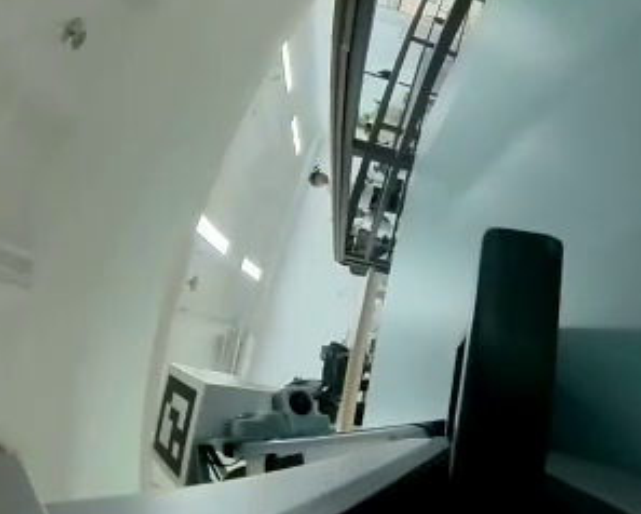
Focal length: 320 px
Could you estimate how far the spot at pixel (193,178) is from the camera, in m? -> 2.665
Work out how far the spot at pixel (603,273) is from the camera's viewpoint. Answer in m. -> 0.066
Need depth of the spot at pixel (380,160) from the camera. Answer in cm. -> 109.1
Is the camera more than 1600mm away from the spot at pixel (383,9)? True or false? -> True
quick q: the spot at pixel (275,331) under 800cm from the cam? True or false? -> True
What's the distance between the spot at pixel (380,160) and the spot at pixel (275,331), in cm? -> 485.4
